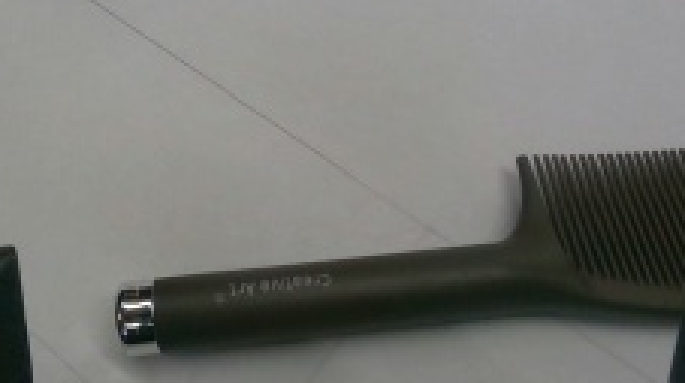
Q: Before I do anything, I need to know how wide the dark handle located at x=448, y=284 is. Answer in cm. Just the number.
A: 1.8
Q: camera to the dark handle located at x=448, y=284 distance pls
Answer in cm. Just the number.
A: 16.6
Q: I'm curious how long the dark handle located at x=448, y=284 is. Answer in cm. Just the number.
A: 10.5
